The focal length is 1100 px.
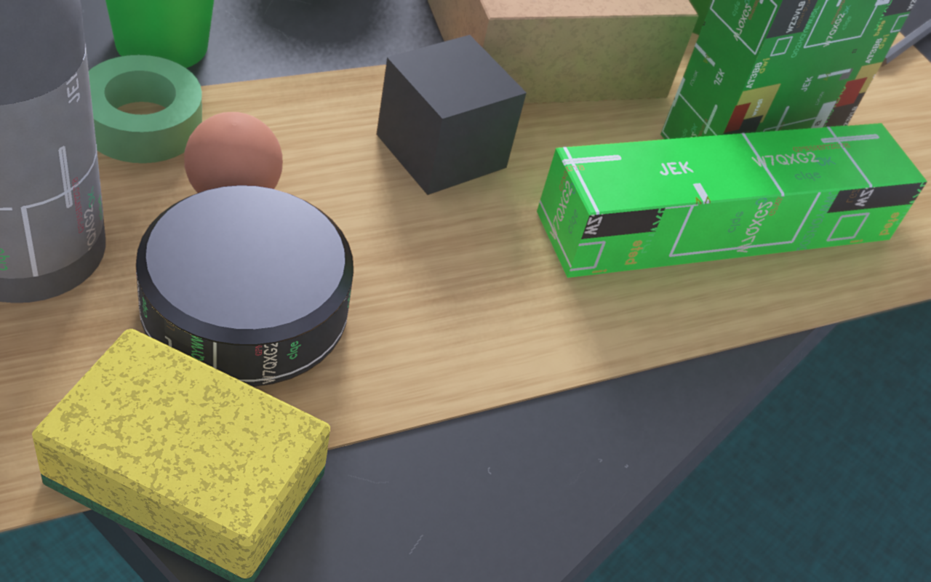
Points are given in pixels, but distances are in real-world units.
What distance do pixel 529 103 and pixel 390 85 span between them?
3.76 inches

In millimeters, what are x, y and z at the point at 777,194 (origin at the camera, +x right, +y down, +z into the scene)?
(143, -44, 505)

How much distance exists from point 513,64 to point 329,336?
19.8 cm

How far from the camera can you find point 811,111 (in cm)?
56.4

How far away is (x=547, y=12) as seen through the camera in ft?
1.796

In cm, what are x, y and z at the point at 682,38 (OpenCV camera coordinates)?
(11.4, -13.2, 57.9)

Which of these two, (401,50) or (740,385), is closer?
(740,385)

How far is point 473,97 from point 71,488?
243 mm

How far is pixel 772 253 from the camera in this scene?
0.539m

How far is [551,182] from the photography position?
51.0 centimetres

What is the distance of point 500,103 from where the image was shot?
0.509 m

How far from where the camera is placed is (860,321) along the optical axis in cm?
179.7

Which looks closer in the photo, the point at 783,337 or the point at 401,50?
the point at 783,337

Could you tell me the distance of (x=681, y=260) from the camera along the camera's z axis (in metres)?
0.521

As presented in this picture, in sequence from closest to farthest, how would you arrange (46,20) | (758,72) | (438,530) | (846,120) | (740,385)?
(46,20)
(438,530)
(740,385)
(758,72)
(846,120)

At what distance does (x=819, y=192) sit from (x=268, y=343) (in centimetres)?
26.5

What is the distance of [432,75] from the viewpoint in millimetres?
511

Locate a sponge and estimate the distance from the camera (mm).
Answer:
[183, 455], 375 mm
